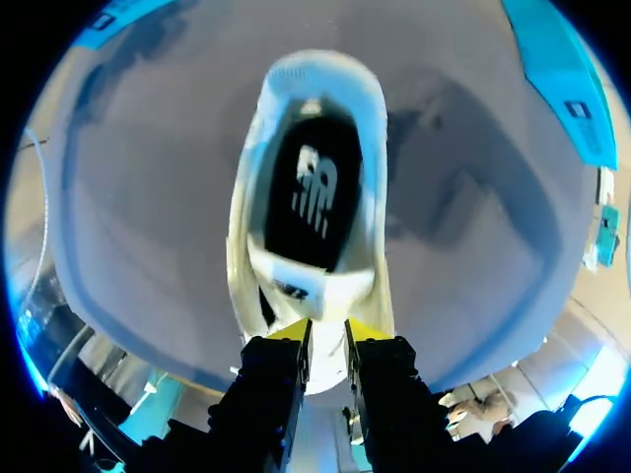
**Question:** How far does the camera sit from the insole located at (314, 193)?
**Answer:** 13.7 cm

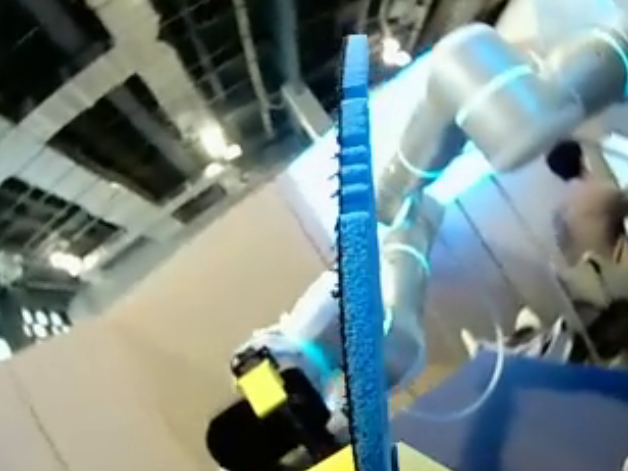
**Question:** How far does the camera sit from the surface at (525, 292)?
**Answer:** 213.6 cm

